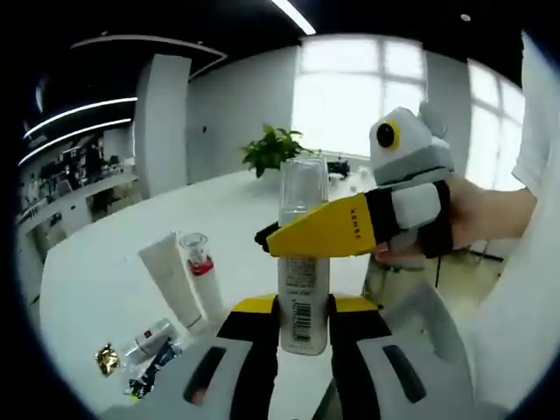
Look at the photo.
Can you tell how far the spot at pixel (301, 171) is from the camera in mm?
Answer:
~102 mm.
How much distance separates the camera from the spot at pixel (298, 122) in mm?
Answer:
~2158 mm.
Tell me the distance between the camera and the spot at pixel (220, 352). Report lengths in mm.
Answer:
~53 mm.
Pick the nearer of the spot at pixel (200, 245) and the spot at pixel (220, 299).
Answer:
The spot at pixel (200, 245).
